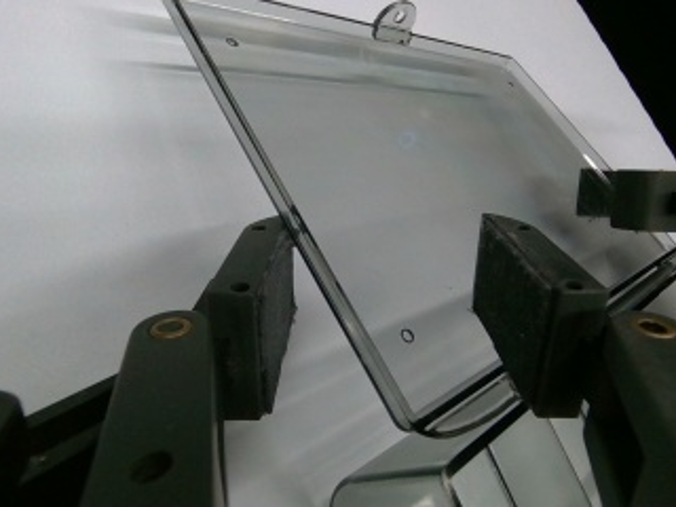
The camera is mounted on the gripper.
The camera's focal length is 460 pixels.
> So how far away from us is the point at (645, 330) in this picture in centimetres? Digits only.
6.6
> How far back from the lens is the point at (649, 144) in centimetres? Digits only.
42.2
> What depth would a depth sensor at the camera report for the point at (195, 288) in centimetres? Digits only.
11.2
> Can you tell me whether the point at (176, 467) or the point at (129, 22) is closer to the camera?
point at (176, 467)
